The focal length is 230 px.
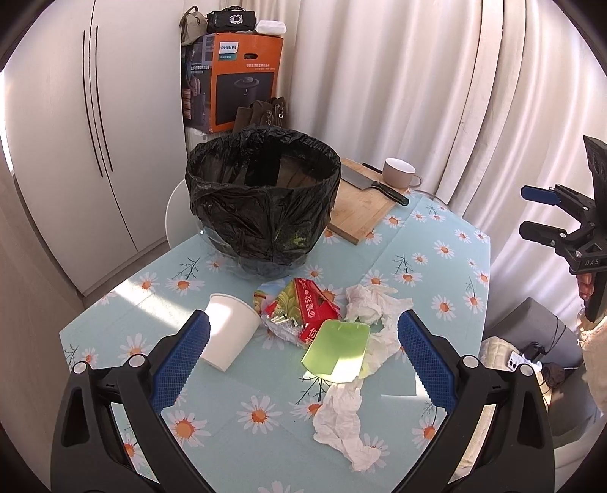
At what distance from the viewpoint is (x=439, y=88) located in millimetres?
659

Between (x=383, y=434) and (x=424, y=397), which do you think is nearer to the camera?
(x=383, y=434)

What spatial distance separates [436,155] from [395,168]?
368mm

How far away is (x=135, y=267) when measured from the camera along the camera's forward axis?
1.210m

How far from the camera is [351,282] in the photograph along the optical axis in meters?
0.414

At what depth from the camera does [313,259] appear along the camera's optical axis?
44.2 centimetres

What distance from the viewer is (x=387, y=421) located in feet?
0.784

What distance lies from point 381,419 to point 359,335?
0.132 m

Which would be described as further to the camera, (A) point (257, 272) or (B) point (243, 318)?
(A) point (257, 272)

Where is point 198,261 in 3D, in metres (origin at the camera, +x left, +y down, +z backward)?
(0.194, 0.028, -0.405)

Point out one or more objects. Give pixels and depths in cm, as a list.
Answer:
- black plastic bag (261, 197): 25.2 cm
- white paper cup (231, 330): 26.8 cm

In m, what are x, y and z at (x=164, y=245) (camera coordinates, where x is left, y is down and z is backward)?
(0.926, -0.009, -1.373)

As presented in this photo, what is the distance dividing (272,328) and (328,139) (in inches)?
41.25

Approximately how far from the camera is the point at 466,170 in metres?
0.789

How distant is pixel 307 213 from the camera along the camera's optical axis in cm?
29.3

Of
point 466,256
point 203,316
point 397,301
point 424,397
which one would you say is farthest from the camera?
point 466,256

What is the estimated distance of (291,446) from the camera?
0.211 meters

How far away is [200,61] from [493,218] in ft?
5.085
